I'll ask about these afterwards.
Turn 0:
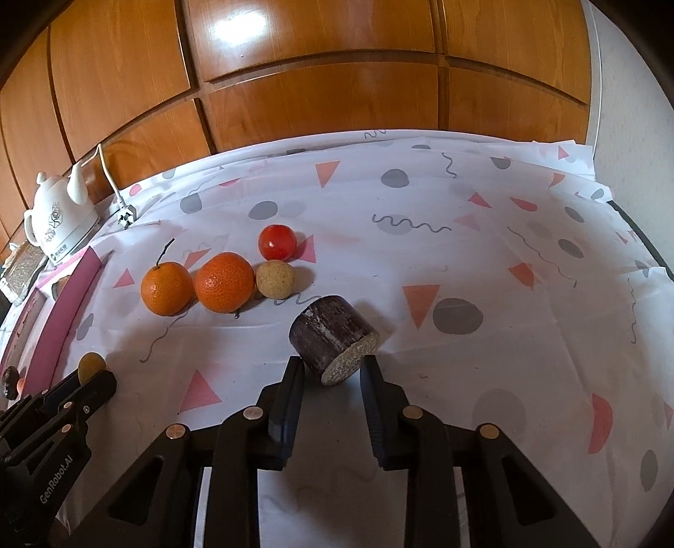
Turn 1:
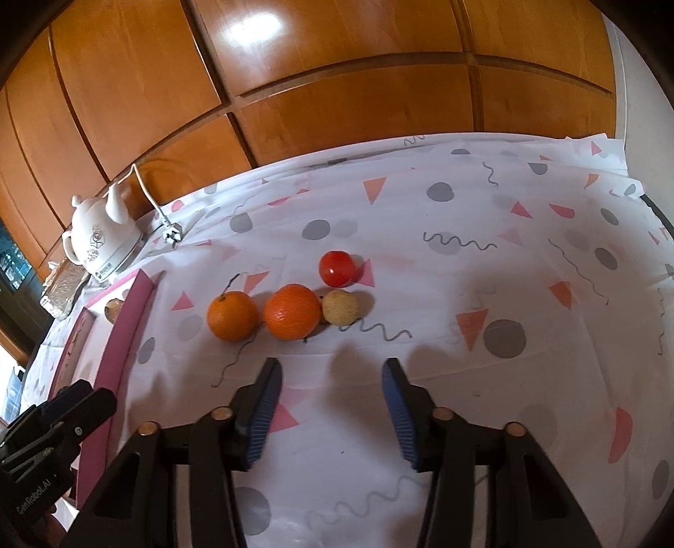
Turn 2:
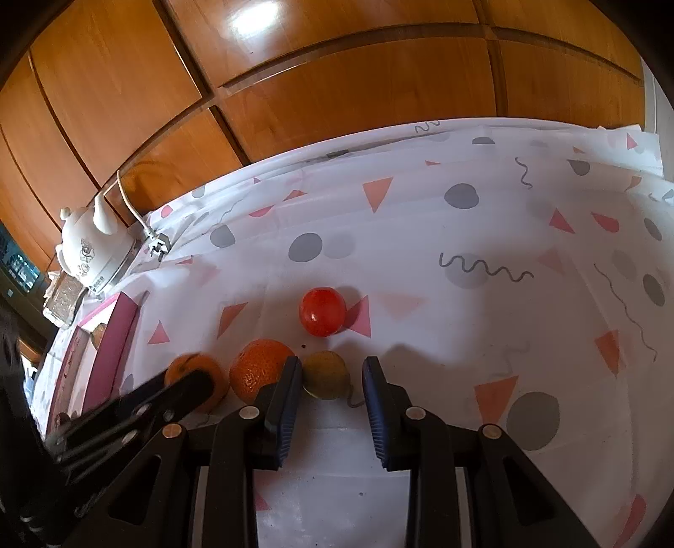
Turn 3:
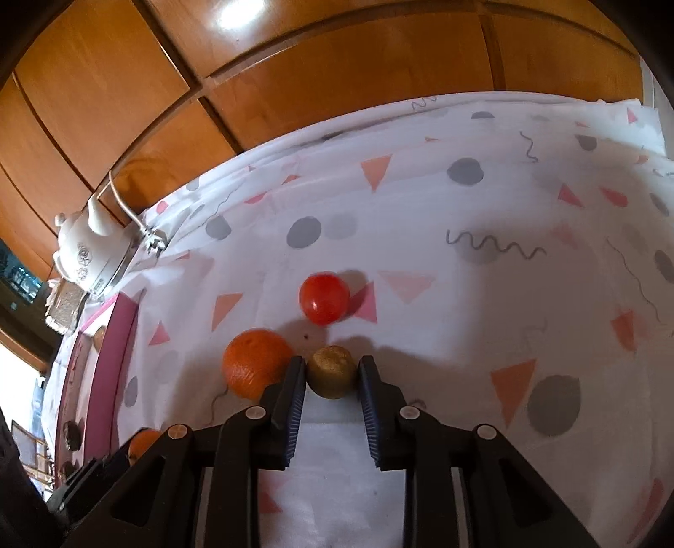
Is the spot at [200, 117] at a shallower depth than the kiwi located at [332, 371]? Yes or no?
No.
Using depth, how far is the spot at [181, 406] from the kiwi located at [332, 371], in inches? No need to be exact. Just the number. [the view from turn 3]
5
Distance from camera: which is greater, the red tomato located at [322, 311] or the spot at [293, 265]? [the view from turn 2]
spot at [293, 265]
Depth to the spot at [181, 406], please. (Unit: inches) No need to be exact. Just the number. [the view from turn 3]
6
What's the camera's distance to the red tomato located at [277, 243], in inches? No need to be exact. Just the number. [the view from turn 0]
7
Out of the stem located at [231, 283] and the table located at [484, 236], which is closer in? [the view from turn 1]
table
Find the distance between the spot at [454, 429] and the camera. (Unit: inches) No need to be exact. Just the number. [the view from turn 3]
3
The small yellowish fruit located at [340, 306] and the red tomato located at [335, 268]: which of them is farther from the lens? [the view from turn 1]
red tomato
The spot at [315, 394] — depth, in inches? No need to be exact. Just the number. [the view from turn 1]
6
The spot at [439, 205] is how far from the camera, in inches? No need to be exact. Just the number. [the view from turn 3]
6
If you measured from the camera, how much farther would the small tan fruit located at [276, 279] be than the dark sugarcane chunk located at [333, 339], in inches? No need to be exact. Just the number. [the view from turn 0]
2
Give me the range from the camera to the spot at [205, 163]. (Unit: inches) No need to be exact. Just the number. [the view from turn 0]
14
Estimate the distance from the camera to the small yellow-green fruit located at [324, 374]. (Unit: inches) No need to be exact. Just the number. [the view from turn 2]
5
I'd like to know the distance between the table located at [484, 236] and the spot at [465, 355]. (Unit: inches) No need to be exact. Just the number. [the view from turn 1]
5
